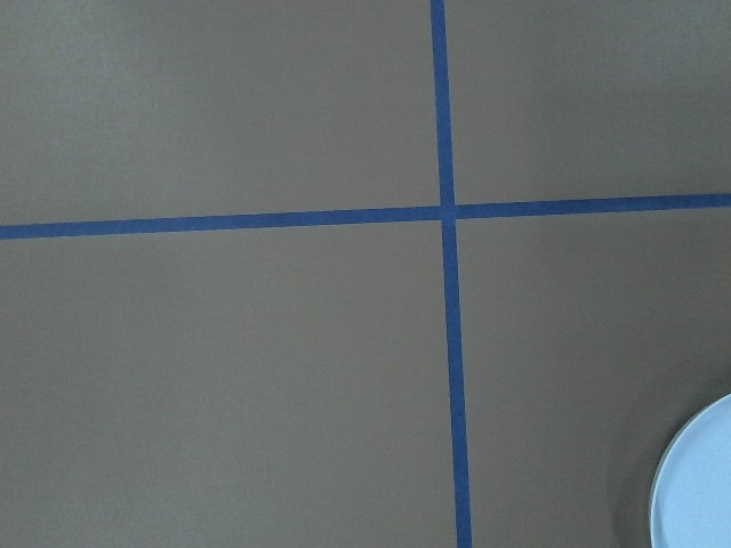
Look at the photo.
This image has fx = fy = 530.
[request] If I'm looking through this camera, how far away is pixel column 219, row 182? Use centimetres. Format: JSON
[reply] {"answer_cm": 37.6}
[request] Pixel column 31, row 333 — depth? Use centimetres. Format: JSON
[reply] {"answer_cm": 37.6}
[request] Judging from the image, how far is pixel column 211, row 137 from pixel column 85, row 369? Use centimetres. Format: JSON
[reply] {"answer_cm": 18.7}
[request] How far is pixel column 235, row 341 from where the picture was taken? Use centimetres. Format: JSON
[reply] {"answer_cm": 36.9}
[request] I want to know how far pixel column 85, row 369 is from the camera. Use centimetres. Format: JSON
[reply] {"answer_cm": 37.3}
